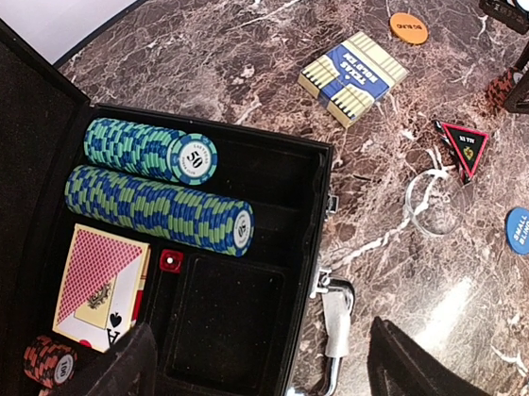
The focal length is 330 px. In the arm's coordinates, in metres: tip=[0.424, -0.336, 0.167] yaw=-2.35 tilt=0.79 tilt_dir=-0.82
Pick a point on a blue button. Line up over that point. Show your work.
Blue button: pixel (521, 228)
Spot straight below the gripper: (254, 313)
Gap right in the image ≈ 0.270 m
Gap up in the image ≈ 0.049 m
Image right, in the arm's axes = (cos(yaw), sin(yaw)) = (cos(-2.35), sin(-2.35)) = (-0.703, -0.711)
Image up, in the arm's axes = (-sin(yaw), cos(yaw)) = (0.711, -0.703)
Move = gap right × image right + gap up × image up = 0.270 × (-0.703, -0.711) + 0.049 × (0.711, -0.703) = (-0.155, -0.226) m
Target = tip + move = (0.424, -0.336) + (-0.155, -0.226) = (0.269, -0.562) m
Length of the move = √((-0.155)² + (-0.226)²) = 0.274 m
Lined up before the move (within 0.02 m)? 0.274 ≥ 0.02, so no
